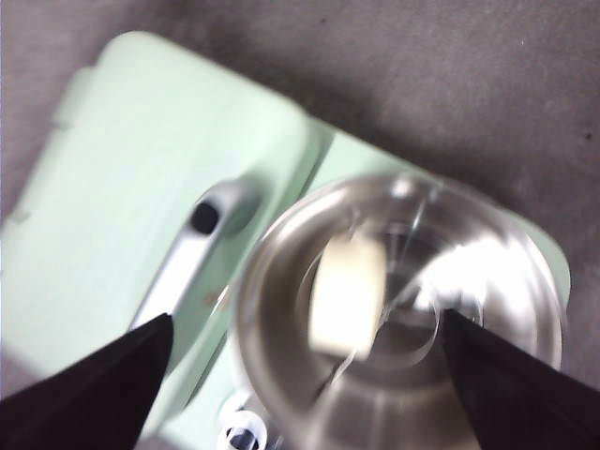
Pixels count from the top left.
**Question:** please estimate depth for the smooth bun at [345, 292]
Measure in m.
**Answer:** 0.211 m

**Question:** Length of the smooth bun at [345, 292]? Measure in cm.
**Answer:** 7.2 cm

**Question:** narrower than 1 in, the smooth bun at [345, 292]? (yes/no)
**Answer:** no

